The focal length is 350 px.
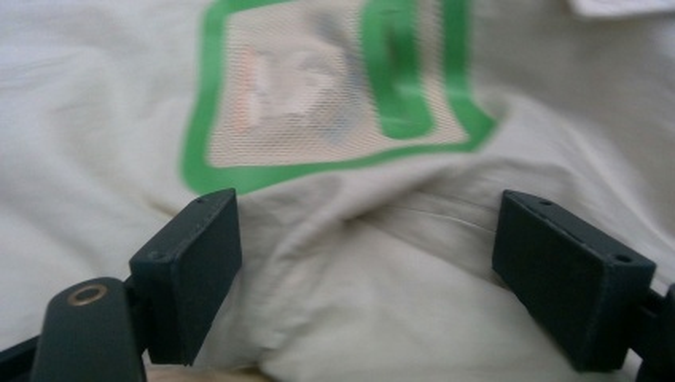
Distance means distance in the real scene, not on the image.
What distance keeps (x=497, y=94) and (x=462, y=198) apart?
0.06 meters

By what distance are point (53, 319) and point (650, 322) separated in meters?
0.10

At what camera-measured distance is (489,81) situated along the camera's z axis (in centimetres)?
13.8

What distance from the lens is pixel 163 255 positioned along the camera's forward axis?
2.59 inches

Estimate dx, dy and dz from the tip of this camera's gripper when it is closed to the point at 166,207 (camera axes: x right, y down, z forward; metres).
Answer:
(-0.067, -0.001, 0.006)

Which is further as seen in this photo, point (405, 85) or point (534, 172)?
point (405, 85)

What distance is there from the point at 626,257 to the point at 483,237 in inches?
1.53

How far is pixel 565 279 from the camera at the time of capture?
7.4cm

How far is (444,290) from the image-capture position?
9.5 cm

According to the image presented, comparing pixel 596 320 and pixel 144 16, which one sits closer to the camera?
pixel 596 320

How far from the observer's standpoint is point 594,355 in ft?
0.23

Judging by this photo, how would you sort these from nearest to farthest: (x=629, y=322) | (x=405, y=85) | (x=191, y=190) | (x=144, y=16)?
1. (x=629, y=322)
2. (x=191, y=190)
3. (x=405, y=85)
4. (x=144, y=16)

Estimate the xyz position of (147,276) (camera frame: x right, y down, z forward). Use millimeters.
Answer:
(-35, 16, 64)

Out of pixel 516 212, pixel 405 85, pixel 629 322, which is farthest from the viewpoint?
pixel 405 85

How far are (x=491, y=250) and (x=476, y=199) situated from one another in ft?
0.05

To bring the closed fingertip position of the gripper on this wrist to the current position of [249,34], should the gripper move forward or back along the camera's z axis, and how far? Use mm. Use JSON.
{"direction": "forward", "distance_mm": 41}

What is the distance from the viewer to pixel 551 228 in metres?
0.08

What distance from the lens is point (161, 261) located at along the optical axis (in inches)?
2.51

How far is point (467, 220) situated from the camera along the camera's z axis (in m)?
0.11

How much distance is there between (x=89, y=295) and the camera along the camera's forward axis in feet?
0.20

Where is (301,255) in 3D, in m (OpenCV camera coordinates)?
(-0.010, 0.019, 0.099)

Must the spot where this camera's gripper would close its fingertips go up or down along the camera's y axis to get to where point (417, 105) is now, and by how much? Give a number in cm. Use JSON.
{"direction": "up", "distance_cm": 4.0}

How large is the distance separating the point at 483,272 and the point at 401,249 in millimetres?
24

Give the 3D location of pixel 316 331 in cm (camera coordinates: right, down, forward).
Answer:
(-0.6, 3.7, 9.1)

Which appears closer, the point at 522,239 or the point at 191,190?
the point at 522,239

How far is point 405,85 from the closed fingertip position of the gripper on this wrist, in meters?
0.06
